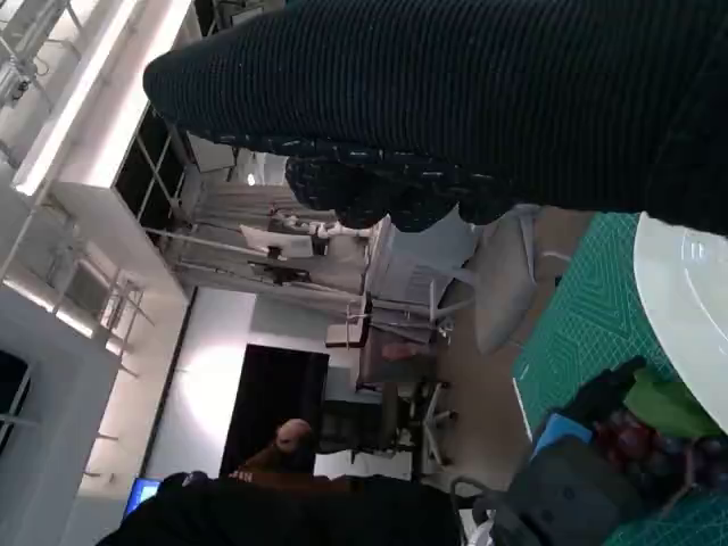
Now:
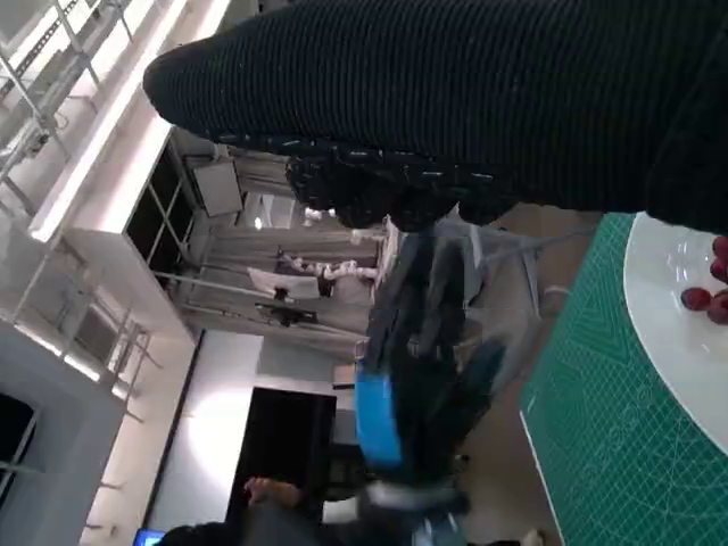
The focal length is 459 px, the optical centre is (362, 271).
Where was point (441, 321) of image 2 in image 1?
moved
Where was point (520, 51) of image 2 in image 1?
on the gripper
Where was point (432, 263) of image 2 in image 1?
moved
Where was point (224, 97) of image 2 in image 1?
on the gripper
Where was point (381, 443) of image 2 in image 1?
moved
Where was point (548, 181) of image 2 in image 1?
on the gripper
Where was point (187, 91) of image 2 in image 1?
on the gripper
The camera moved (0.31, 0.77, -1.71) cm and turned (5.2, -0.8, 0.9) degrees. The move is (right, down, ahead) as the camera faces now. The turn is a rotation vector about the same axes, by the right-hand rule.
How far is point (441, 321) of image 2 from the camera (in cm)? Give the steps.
In image 1: it moved, so can't triangulate
Estimated depth ≈ 17.8 cm
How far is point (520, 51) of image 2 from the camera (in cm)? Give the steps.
In image 1: it moves with the camera, so can't triangulate
Estimated depth ≈ 6.3 cm
